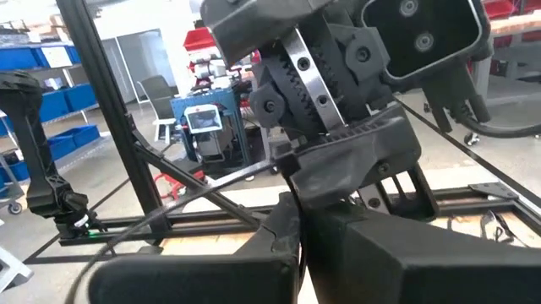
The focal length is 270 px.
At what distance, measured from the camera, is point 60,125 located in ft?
12.159

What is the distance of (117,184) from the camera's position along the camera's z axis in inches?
115.44

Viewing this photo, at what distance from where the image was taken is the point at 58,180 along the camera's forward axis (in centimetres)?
63.8

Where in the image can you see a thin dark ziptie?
[211,187]

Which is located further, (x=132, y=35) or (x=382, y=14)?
(x=132, y=35)

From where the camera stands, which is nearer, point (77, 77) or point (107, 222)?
point (107, 222)

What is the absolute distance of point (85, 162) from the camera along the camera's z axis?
3788 millimetres

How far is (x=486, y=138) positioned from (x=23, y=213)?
15.148ft

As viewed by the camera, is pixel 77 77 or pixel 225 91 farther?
pixel 77 77

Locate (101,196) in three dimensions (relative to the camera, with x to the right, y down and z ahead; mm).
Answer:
(-1723, 429, 2743)

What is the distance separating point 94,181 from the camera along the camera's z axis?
3.084 metres

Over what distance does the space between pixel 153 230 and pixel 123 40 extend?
488.1 centimetres

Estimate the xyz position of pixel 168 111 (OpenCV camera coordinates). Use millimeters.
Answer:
(-1045, -436, 2771)

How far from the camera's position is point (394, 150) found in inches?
4.63

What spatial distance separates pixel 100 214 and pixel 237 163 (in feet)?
4.302

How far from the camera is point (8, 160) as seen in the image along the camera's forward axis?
2.840 metres

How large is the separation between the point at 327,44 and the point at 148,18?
207.41 inches

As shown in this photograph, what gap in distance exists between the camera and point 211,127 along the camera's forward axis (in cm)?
242.1
